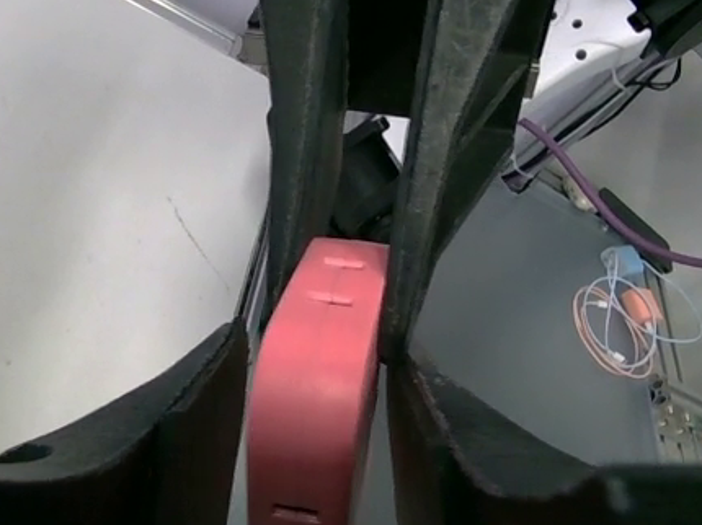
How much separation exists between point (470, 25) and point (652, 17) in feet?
1.28

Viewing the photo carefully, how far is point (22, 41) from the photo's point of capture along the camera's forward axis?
1.808ft

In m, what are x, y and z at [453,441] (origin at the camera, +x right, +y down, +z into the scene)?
(0.013, 0.023, 0.082)

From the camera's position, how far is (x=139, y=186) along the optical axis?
539mm

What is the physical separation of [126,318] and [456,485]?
1.469 feet

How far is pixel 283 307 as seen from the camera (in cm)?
10.9

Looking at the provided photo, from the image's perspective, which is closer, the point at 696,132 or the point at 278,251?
the point at 278,251

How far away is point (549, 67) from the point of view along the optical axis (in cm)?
45.0

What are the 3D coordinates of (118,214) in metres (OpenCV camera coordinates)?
(-0.189, -0.039, 0.514)

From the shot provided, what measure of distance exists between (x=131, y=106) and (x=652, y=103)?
2.286ft

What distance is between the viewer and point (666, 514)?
33 mm

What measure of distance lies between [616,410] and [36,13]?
2.368ft

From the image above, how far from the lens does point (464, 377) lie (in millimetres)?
623

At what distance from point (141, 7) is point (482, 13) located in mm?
631

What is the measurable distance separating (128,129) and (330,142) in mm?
475

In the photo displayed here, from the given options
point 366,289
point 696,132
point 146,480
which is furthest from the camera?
point 696,132

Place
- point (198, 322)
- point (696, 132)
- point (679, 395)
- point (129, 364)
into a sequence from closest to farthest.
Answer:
point (129, 364) < point (198, 322) < point (679, 395) < point (696, 132)

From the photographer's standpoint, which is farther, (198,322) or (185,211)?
(185,211)

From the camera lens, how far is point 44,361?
0.43 metres

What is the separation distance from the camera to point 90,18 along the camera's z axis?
60.7cm

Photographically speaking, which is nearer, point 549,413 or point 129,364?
point 129,364

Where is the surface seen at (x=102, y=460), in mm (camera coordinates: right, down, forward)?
(-28, 23, 72)

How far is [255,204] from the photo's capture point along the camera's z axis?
0.60 metres
